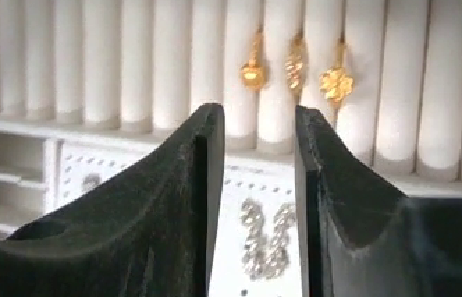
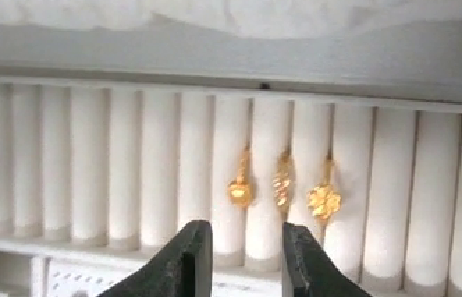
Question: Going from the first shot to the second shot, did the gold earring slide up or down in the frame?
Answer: down

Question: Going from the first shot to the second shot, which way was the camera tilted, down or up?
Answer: up

